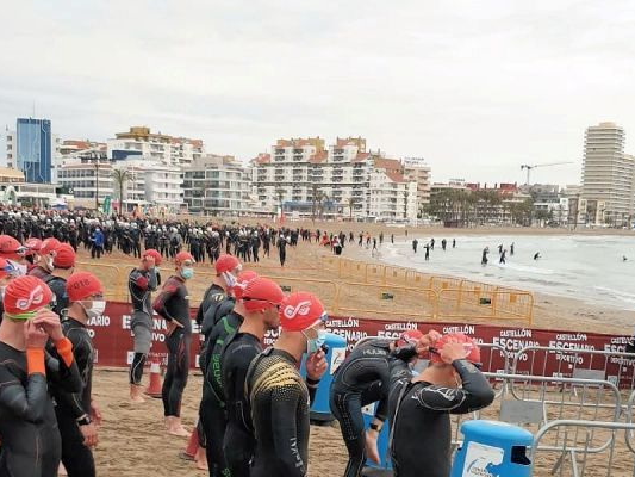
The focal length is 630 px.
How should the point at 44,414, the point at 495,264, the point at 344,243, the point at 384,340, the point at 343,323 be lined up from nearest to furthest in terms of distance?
1. the point at 44,414
2. the point at 384,340
3. the point at 343,323
4. the point at 495,264
5. the point at 344,243

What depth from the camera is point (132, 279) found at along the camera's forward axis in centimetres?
816

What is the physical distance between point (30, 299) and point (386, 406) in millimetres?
2880

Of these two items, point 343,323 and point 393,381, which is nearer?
point 393,381

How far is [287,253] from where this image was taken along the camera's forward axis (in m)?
49.9

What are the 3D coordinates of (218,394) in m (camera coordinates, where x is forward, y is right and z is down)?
(4.51, -0.70, 1.10)

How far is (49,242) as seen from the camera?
688 centimetres

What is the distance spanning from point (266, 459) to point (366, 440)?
1588 mm

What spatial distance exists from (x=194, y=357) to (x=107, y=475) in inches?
188

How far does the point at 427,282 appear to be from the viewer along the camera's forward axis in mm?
33577

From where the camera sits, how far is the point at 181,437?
23.4 feet

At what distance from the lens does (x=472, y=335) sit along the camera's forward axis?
11.3 metres

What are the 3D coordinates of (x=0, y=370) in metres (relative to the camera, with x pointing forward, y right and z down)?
(3.28, -1.64, 0.68)

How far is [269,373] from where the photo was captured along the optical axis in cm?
340

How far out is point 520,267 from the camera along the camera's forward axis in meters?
56.5

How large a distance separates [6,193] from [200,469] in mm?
66189

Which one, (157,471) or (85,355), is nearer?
(85,355)

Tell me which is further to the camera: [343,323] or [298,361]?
[343,323]

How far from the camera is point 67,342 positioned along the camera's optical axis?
3613mm

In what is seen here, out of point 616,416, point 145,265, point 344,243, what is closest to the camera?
point 616,416

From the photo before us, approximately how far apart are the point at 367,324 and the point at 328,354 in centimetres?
320

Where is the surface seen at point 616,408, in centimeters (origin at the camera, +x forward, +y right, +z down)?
(670, 316, 179)

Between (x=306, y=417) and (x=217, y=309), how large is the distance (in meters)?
2.93
